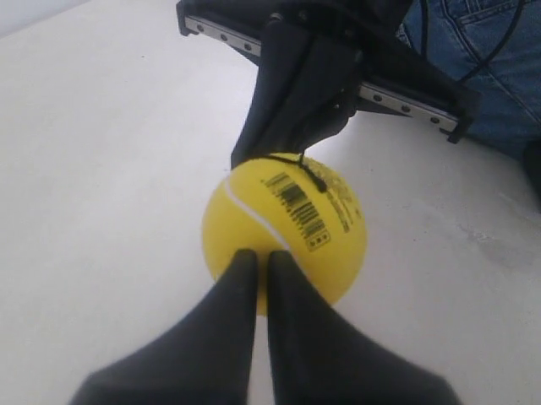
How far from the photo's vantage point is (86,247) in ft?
1.022

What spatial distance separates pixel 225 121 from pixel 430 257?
0.261 m

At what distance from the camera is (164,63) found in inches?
22.14

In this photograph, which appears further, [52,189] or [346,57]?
[52,189]

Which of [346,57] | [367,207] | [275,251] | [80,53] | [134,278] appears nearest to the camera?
[275,251]

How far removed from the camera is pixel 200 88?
528 millimetres

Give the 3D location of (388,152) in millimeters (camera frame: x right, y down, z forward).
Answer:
(138, -37, 483)

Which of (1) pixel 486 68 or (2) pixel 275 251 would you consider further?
(1) pixel 486 68

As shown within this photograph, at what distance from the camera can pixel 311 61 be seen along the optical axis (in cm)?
17.4

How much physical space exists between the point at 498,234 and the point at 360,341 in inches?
15.23

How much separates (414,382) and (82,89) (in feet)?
1.650

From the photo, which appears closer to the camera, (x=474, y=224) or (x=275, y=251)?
(x=275, y=251)

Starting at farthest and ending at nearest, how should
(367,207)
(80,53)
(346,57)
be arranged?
(80,53) > (367,207) > (346,57)

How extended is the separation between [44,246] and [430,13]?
465mm

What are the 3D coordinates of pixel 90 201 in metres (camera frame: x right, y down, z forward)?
(-0.149, 0.014, 0.348)

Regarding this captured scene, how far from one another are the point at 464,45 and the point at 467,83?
0.044m

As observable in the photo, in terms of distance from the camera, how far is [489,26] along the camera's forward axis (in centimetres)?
45.5

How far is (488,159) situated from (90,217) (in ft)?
1.461

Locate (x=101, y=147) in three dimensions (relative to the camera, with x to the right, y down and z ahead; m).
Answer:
(-0.163, -0.036, 0.406)

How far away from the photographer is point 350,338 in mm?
72

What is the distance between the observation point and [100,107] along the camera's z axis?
1.501ft

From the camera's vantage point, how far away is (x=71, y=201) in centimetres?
34.5

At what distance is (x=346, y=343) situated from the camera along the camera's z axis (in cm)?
7.0
